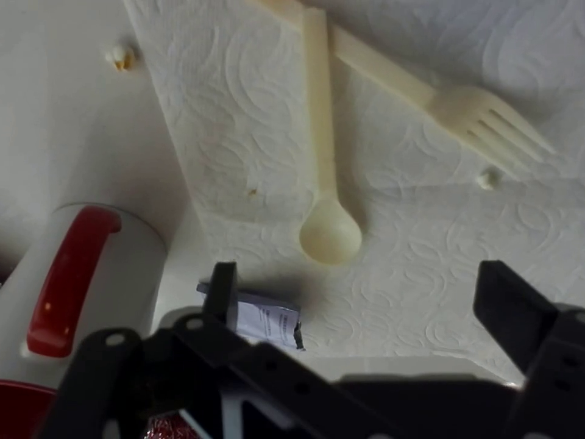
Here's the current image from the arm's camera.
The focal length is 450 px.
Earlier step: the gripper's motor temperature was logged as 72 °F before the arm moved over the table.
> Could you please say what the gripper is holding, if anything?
Nothing; its jaws are open
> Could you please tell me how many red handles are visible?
There is one red handle.
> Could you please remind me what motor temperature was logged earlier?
72 °F
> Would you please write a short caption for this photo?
Pale fork and spoon on a paper towel
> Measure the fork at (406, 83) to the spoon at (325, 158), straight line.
5.0 cm
